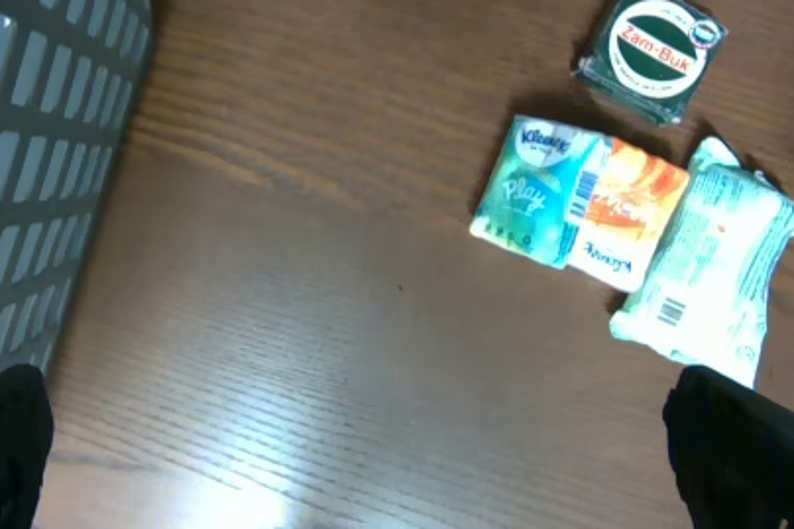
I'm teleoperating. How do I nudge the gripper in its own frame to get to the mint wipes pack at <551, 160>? The gripper should go 4.2 inches to the right, 2.7 inches down and 9.5 inches forward.
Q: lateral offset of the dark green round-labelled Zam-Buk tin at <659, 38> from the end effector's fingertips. I'd say 6.8 inches to the right.
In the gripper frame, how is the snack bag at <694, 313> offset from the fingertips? The TCP reaches the snack bag at <694, 313> after a tool-frame translation of 7.4 inches to the right, 5.8 inches down and 8.3 inches forward.
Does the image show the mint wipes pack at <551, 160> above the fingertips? Yes.
